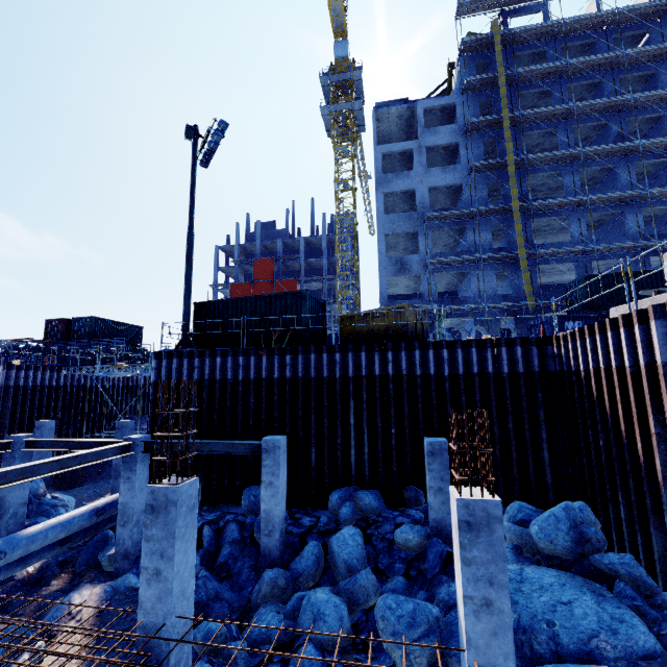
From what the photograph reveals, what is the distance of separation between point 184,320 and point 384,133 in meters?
30.7

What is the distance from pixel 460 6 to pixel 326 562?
43.6 metres

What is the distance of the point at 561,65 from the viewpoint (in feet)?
91.0

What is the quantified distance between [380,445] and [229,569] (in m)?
6.09

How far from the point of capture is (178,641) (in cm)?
480

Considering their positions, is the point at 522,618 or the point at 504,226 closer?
the point at 522,618

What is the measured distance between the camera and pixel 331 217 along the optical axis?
216 feet

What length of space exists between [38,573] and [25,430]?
12.9m

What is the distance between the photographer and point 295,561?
31.1ft

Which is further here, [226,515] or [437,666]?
[226,515]

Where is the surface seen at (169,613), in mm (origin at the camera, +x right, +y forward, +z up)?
(-2588, 5258, -4412)

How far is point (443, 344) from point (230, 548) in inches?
388

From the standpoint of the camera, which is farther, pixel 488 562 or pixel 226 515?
pixel 226 515

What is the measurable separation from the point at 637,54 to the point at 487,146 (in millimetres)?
12111

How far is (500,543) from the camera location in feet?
15.0

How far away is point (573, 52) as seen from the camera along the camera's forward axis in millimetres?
30688

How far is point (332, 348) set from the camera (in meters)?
13.1

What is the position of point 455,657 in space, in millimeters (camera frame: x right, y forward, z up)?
(2217, 6039, -5860)

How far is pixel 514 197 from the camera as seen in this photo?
84.8ft

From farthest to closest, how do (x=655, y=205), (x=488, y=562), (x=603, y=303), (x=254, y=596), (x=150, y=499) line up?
1. (x=655, y=205)
2. (x=603, y=303)
3. (x=254, y=596)
4. (x=150, y=499)
5. (x=488, y=562)

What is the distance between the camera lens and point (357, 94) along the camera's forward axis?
4747 cm

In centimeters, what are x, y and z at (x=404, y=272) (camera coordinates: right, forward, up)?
(621, 2900, 530)

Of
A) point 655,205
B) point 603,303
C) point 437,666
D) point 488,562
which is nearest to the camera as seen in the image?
point 488,562
